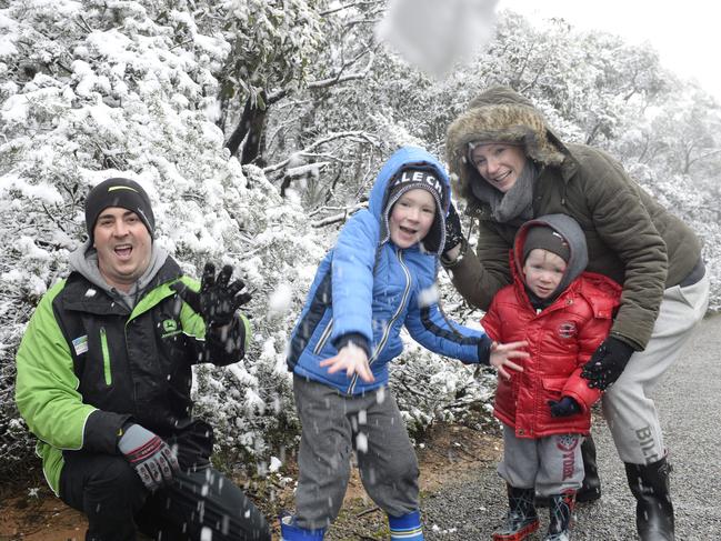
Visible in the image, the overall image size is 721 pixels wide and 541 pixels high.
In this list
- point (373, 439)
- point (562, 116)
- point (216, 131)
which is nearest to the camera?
point (373, 439)

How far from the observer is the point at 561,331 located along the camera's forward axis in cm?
278

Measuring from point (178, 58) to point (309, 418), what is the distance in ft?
8.49

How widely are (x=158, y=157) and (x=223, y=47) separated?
1545mm

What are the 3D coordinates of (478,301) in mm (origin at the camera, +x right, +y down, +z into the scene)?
(598, 158, 3076)

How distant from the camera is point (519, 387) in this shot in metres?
2.89

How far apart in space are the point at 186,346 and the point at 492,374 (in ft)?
13.3

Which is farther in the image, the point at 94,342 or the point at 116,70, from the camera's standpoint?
the point at 116,70

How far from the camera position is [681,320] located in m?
2.84

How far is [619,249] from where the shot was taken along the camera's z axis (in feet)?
8.93

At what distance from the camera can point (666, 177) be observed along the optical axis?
1808cm

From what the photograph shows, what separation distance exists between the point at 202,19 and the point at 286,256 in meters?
2.56

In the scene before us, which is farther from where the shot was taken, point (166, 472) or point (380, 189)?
point (380, 189)

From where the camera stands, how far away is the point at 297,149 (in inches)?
380

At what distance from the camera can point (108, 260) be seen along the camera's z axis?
96.0 inches

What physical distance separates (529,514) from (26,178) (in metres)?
3.04

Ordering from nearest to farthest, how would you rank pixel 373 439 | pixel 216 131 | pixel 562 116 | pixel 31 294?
pixel 373 439 → pixel 31 294 → pixel 216 131 → pixel 562 116

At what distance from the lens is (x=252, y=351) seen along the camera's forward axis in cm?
398

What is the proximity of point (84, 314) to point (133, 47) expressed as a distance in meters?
2.10

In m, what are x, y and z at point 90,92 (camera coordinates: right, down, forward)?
(-1.53, -1.01, 3.44)

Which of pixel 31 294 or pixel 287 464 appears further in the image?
pixel 287 464

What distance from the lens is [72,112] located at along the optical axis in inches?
125

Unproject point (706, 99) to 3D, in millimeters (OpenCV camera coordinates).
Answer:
(12844, -6360, 22500)
